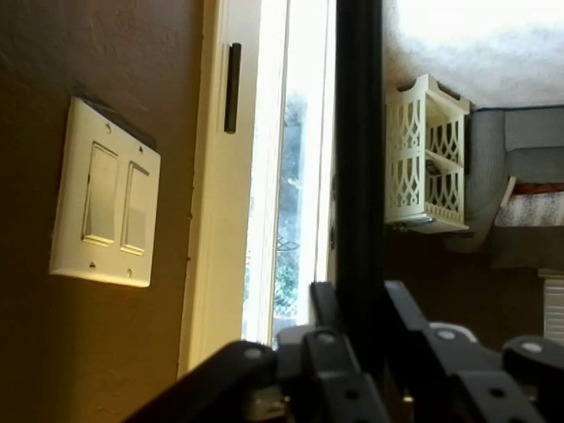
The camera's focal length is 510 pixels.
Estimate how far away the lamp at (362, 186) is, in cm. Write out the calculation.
Physical span ≈ 1.4 cm
Edge pixels: (335, 186), (383, 186)
Span in pixels = 383 - 335 = 48 px
Depth = focal length × physical span / span in pixels = 510 × 1.4 / 48 = 14.9 cm
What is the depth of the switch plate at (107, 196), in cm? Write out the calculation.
Physical span ≈ 11.3 cm
Edge pixels: (98, 280), (118, 127)
Span in pixels = √((118 - 98)² + (280 - 127)²) = 154 px
Depth = focal length × physical span / span in pixels = 510 × 11.3 / 154 = 37.4 cm
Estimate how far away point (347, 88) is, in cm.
15.0
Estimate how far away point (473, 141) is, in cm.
303.7
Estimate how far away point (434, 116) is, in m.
2.86
